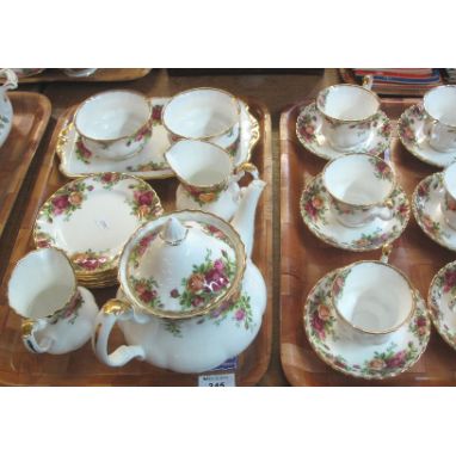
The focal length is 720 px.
Edge to edge, the teapot lid at (183,264) spans 13 centimeters.
The camera sees the teapot at (188,291) at a depth of 70 centimeters.
The actual distance between the teapot at (188,291) and the teapot lid at (183,264) is close to 3 centimeters.
